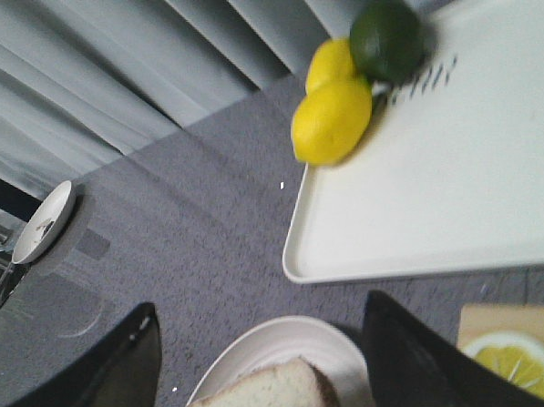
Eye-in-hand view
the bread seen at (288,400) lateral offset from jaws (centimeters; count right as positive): 1.5
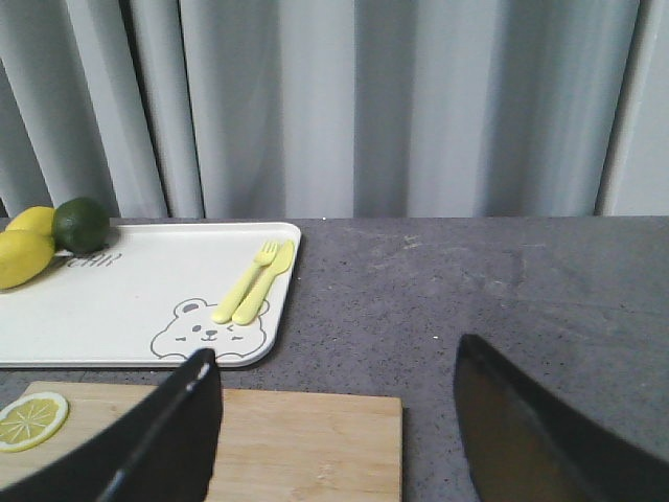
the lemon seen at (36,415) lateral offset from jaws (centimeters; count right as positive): -24.2
